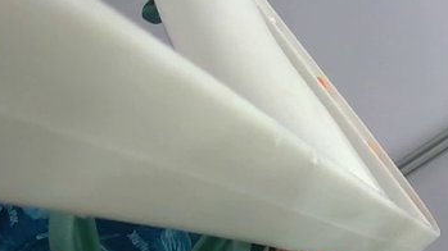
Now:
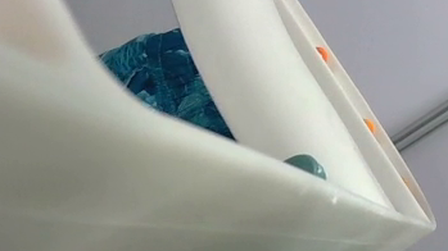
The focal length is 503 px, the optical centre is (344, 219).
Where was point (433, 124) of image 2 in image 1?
[442, 147]
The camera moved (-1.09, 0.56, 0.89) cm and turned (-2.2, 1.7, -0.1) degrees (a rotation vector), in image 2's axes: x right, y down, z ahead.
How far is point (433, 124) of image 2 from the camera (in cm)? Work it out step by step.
In image 1: (442, 147)
Lens distortion: small
Corrected for the turn = (442, 147) rotated by (2.2, -1.7, 0.1) degrees = (427, 128)
Parallax in x = 427 - 433 = -6 px, too small to triangulate
Depth by eye ~ 101.3 cm
